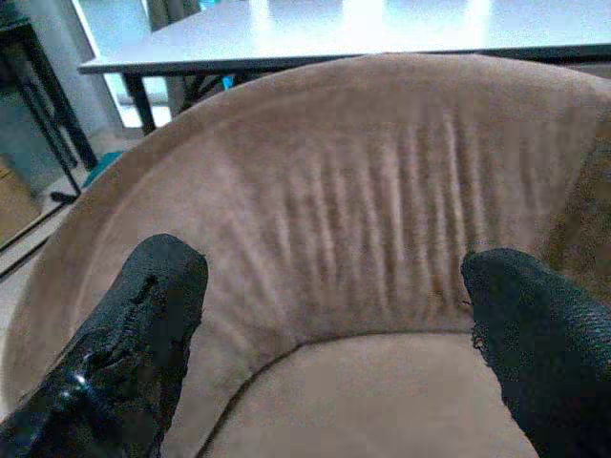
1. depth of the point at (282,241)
19.7 in
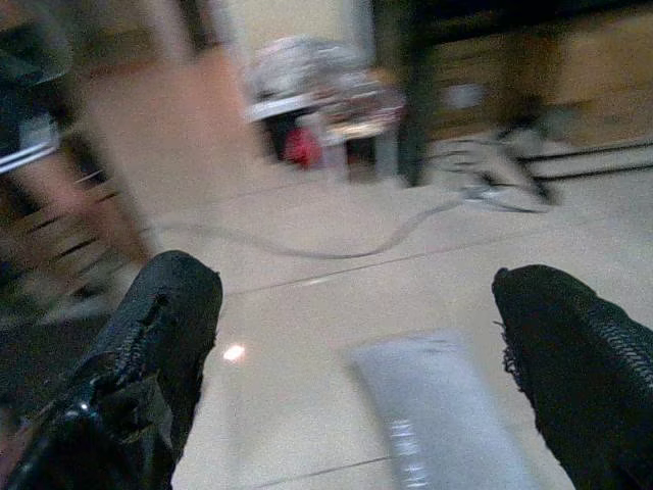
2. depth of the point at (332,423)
36.5 in
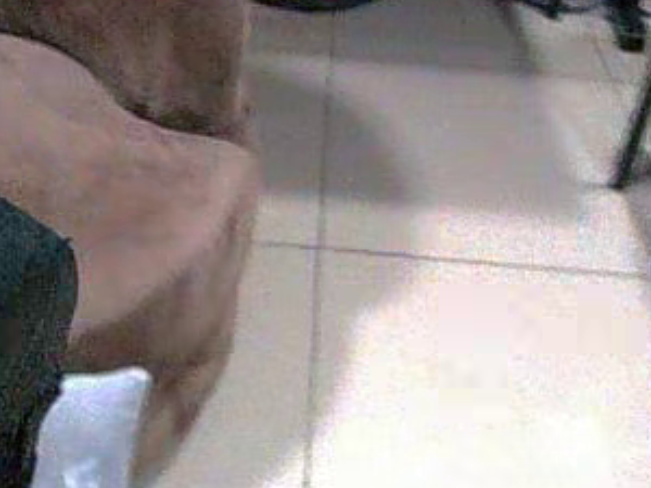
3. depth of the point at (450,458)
39.4 in
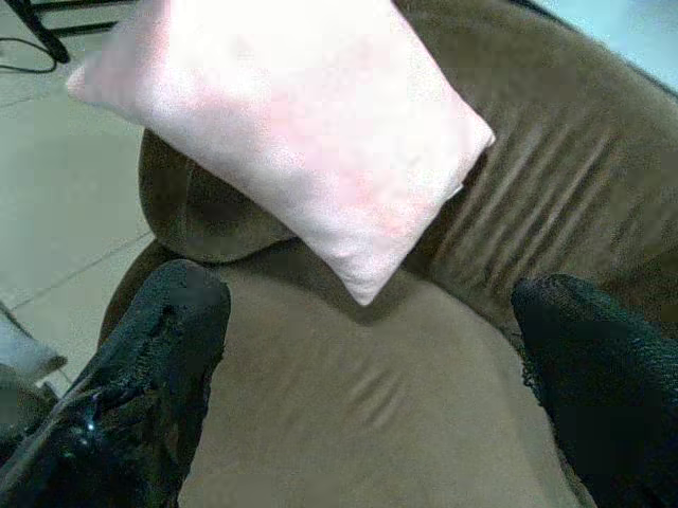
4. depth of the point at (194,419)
2.9 in
